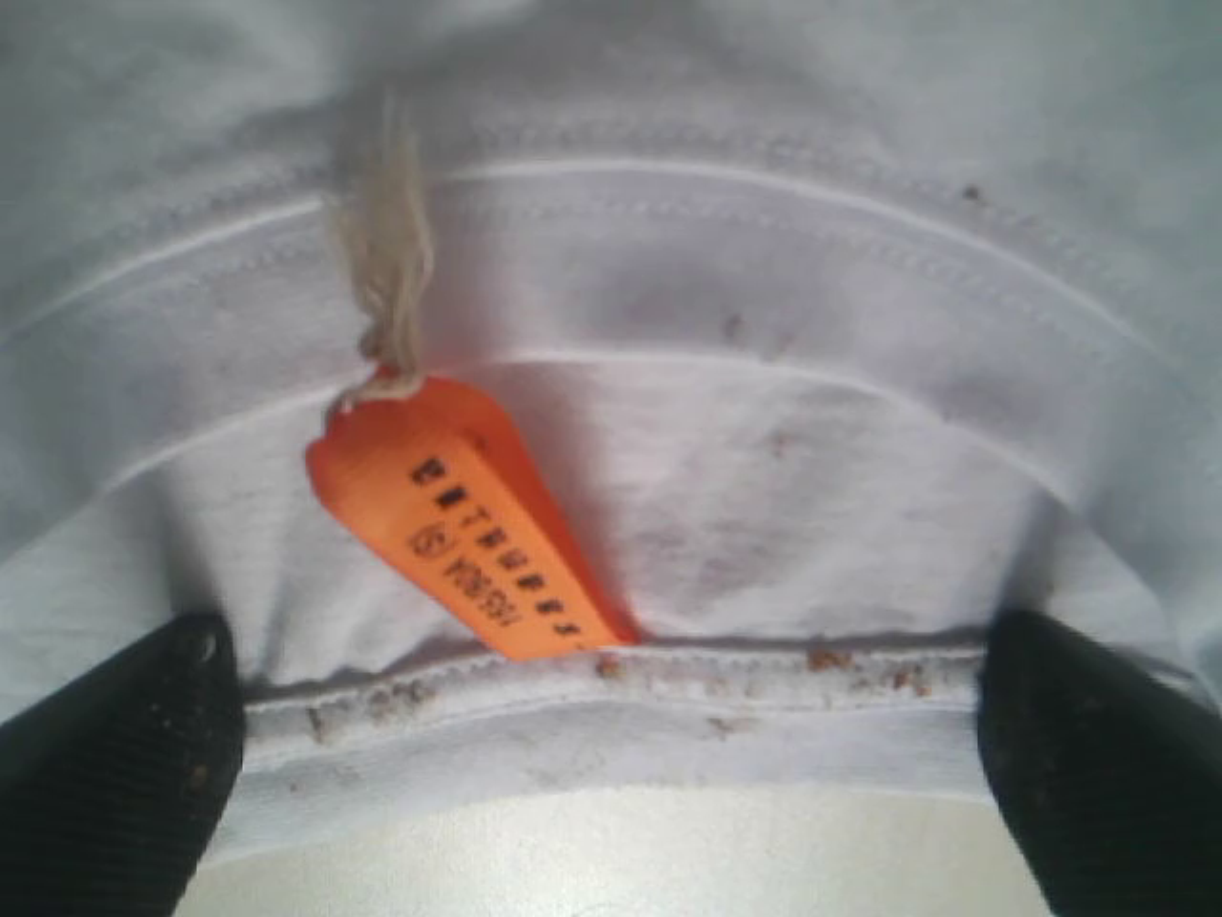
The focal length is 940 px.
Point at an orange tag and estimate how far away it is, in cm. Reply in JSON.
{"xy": [430, 476], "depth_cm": 8.8}
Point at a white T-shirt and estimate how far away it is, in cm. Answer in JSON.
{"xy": [833, 295], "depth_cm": 8.9}
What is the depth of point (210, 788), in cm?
11.2
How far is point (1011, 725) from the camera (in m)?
0.113
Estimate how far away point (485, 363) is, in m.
0.091
